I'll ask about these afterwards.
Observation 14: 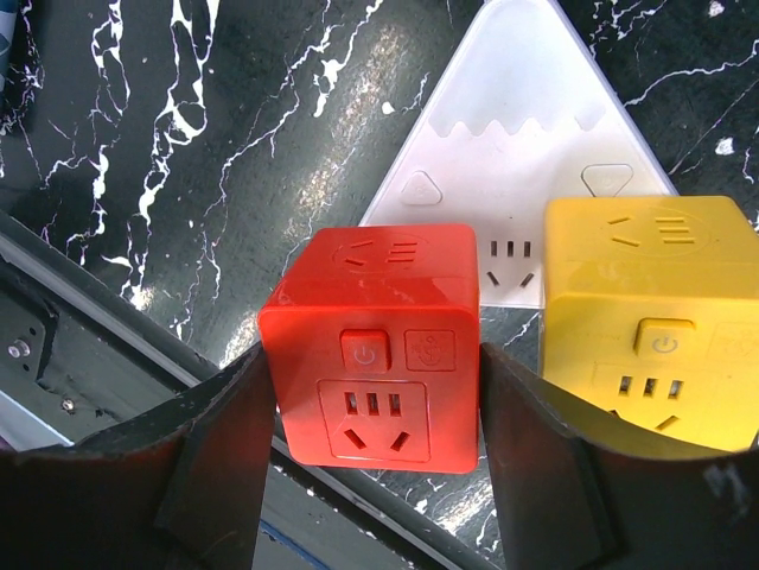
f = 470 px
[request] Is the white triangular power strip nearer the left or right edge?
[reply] Right
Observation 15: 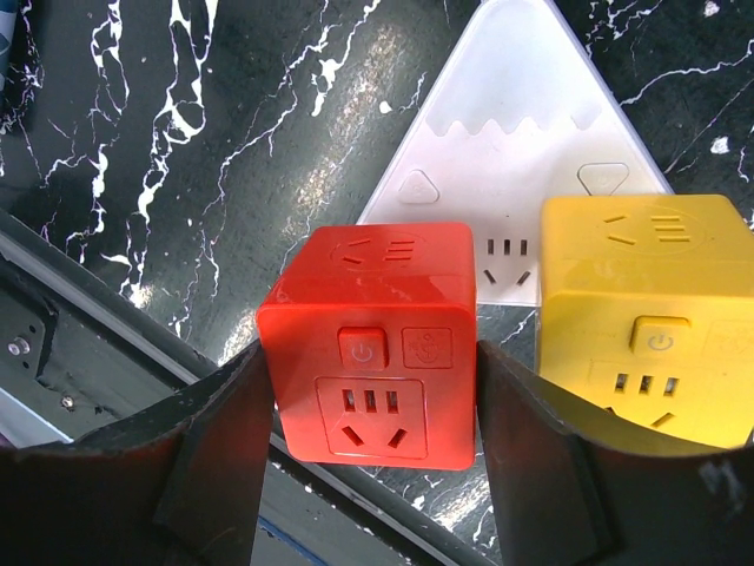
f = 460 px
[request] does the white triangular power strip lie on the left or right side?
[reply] Right
